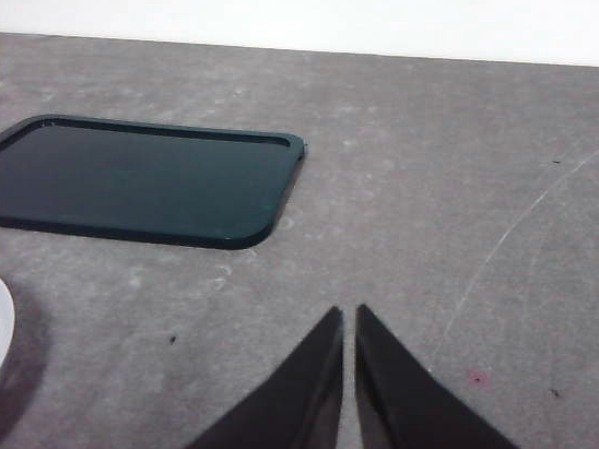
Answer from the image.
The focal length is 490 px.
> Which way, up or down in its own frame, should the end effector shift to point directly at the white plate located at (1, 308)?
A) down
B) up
A
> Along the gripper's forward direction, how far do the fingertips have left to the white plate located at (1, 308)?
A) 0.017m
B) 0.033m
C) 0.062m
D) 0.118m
D
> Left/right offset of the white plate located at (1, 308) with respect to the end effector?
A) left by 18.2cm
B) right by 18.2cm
A
